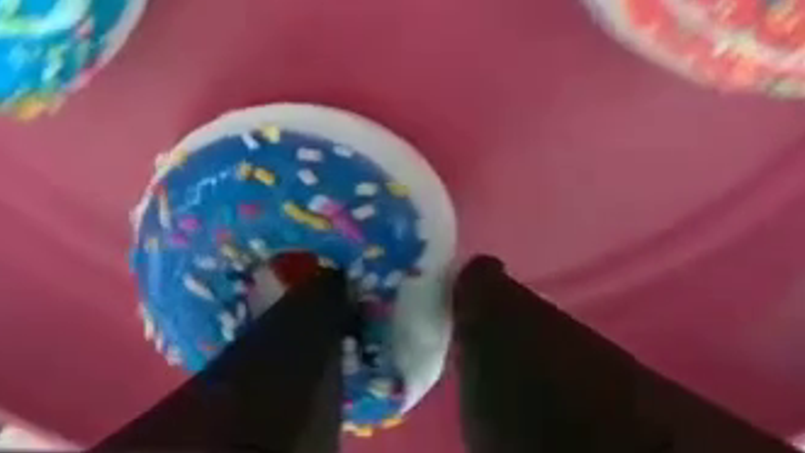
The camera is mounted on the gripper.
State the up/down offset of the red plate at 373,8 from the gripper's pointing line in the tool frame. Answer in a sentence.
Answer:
Aligning the fingers with the red plate at 373,8, as seen in the wrist camera, takes a vertical move of 0.039 m up.
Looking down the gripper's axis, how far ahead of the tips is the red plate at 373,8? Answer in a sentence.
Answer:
The forward distance from the fingertips along the gripper's axis to the red plate at 373,8 is 0.007 m.
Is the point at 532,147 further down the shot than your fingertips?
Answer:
No.
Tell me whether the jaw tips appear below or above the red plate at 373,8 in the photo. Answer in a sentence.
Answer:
In the photo, the jaw tips are below the red plate at 373,8.
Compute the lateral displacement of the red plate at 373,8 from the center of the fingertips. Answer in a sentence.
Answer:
In the left-right direction, the red plate at 373,8 is displaced from the claw by 0.005 m left.
